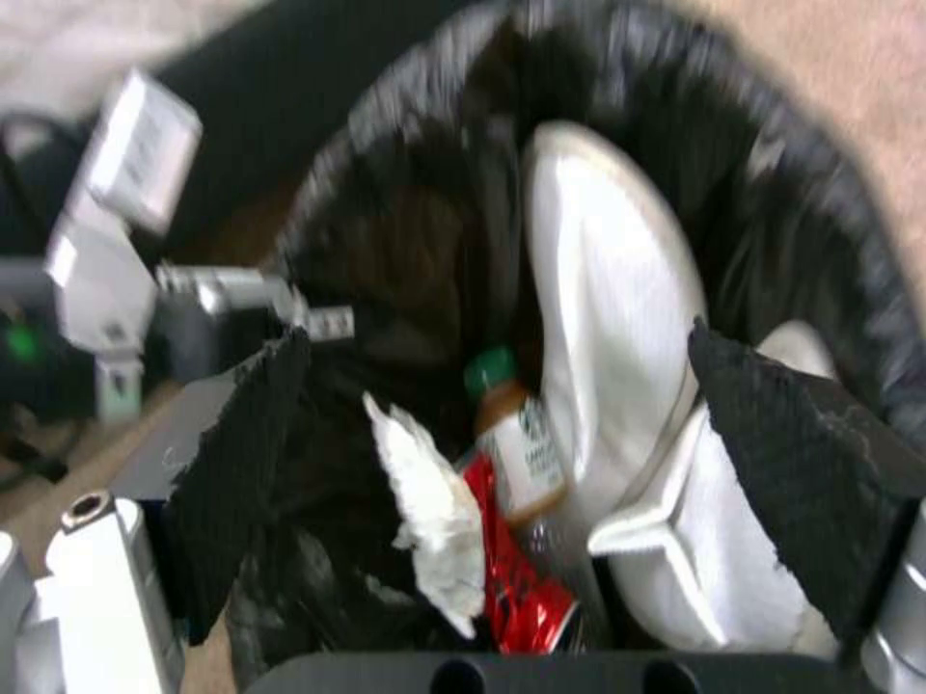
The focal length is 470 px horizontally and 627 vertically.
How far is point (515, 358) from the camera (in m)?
0.308
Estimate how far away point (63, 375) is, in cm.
18.2
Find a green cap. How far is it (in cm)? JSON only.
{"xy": [493, 367], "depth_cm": 30.5}
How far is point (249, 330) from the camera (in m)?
0.212
